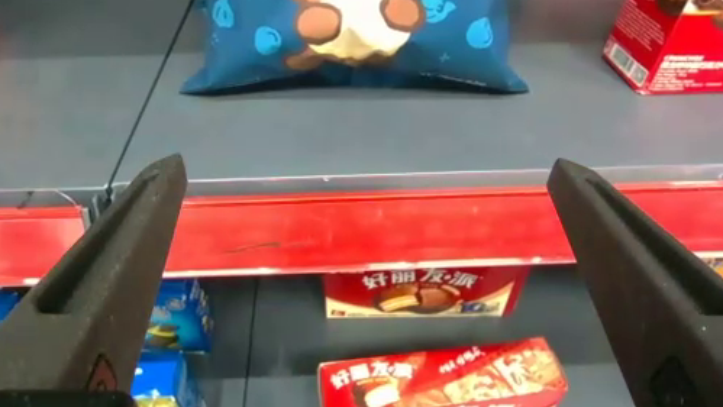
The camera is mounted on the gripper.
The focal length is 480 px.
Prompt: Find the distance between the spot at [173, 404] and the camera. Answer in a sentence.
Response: In camera coordinates, the spot at [173, 404] has a depth of 480 millimeters.

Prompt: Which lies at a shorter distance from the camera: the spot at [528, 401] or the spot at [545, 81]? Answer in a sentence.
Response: When the spot at [528, 401] and the spot at [545, 81] are compared by distance to the camera, the closer is the spot at [545, 81].

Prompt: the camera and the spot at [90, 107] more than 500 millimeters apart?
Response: no

